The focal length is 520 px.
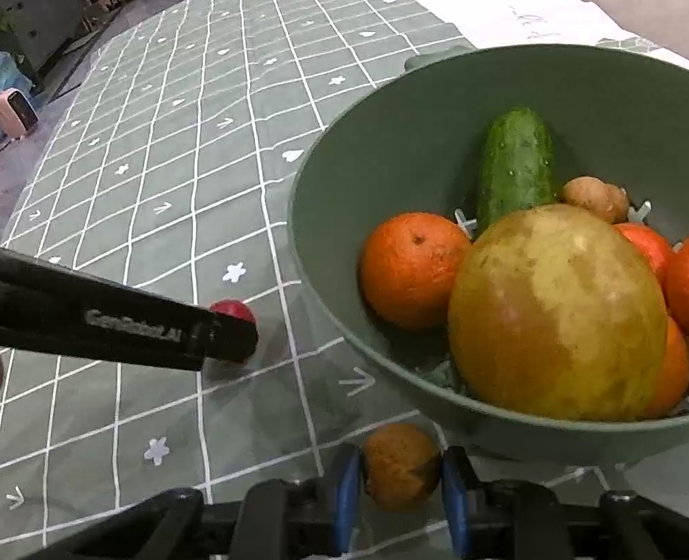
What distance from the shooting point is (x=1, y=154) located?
194.2cm

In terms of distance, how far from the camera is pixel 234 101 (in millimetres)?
440

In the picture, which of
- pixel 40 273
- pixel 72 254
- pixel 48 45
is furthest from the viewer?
pixel 48 45

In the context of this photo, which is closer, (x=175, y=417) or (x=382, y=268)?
(x=382, y=268)

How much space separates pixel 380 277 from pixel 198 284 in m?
0.136

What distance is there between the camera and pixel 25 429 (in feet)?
0.830

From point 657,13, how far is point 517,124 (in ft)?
1.181

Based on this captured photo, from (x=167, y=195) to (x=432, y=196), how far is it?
0.677 feet

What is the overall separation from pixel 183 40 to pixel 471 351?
26.56 inches

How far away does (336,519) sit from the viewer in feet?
0.282

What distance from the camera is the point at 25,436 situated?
0.250 m

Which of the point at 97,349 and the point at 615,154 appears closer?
the point at 97,349

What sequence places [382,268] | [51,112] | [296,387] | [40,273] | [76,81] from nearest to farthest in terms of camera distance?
[40,273] → [382,268] → [296,387] → [51,112] → [76,81]

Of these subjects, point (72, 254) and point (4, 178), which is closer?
point (72, 254)

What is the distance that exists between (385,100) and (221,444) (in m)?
0.165

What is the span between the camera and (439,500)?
0.173 meters

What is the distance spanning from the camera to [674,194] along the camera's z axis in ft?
0.696

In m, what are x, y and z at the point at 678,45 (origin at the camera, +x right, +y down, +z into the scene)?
(0.284, -0.218, 0.359)

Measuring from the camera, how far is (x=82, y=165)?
0.456 metres

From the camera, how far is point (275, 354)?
24.0 cm

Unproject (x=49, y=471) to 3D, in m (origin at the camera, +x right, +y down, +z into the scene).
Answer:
(-0.158, 0.094, 0.229)

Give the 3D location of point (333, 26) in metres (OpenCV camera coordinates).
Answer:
(-0.018, -0.272, 0.516)

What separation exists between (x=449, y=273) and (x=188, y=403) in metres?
0.135
